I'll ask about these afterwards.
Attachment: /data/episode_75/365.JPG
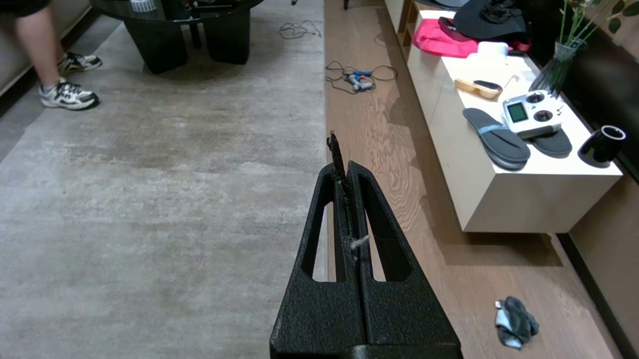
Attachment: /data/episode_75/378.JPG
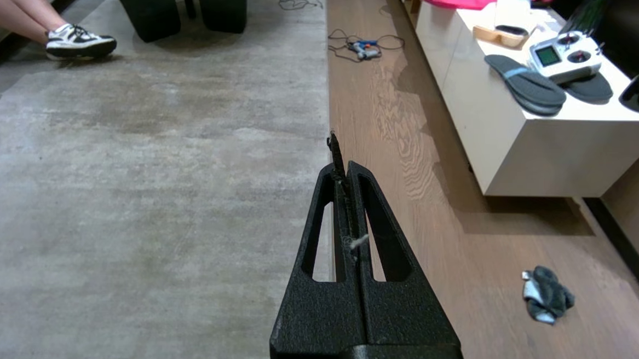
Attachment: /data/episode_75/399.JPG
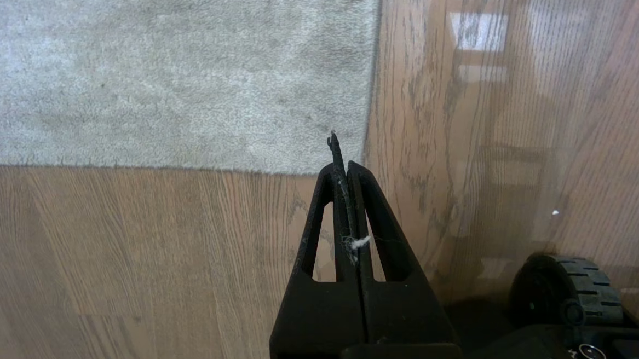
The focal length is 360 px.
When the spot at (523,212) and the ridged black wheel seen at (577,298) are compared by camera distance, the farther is the spot at (523,212).
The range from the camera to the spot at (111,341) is 0.6 metres.
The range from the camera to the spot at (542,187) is 0.5 metres.
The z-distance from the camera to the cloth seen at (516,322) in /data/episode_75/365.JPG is 1.1 metres.
